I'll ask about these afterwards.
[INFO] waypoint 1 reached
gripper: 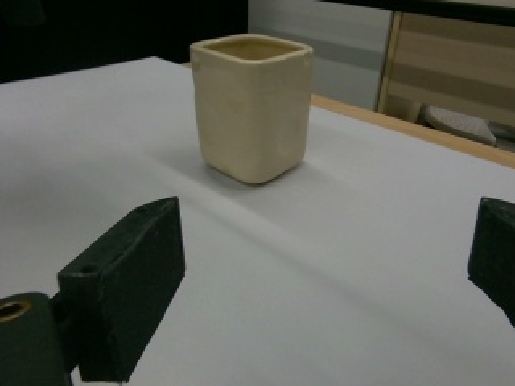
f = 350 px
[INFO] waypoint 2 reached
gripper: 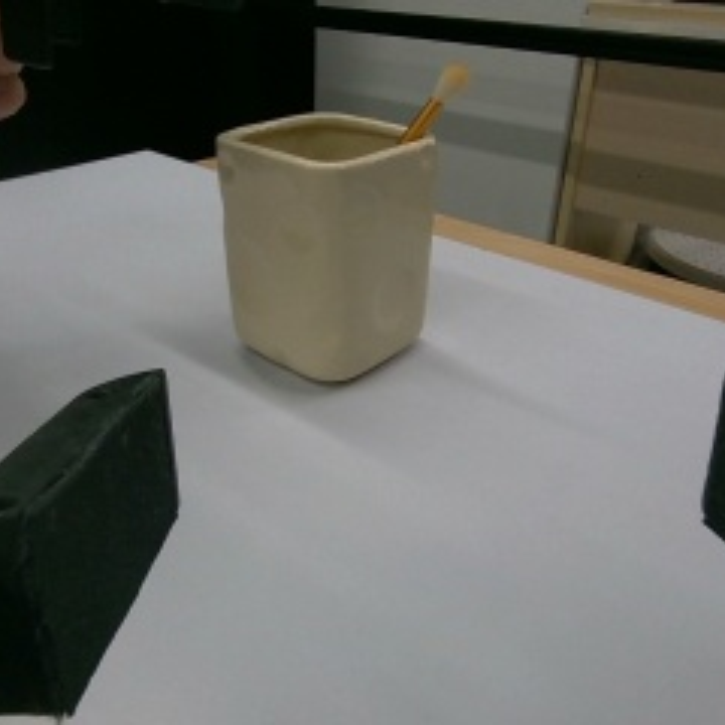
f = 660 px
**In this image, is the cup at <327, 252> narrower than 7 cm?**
No.

